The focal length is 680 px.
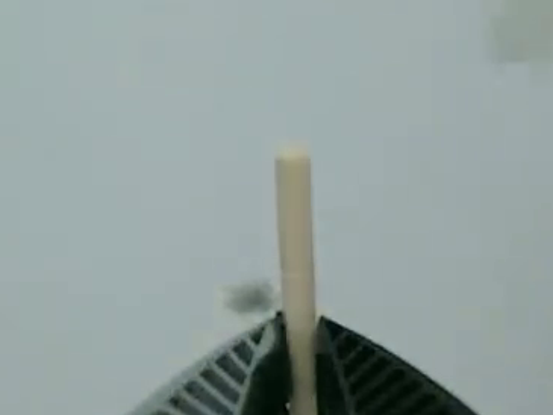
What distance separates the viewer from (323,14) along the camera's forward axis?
426 millimetres

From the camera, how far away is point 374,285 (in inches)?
18.61

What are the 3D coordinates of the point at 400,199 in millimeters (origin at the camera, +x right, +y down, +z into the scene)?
(84, -6, 455)

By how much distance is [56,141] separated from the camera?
0.456 meters

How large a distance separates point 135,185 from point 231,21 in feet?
0.403

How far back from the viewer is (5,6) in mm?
435

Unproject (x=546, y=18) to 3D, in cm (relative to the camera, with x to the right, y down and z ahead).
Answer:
(17.1, -12.0, 42.1)

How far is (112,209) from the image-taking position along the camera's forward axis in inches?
18.35

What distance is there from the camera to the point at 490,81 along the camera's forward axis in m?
0.433

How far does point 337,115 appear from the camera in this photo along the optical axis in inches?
17.44

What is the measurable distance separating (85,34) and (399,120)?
20.2cm

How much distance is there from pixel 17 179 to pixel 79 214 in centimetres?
4.3

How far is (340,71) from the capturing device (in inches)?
17.14

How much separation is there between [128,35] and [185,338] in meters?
0.207

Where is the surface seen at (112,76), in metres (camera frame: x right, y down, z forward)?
(-0.101, -0.082, 0.443)

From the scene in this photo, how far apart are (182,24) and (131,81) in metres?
0.048

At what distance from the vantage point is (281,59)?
0.435 metres

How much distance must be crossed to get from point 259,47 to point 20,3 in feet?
0.472
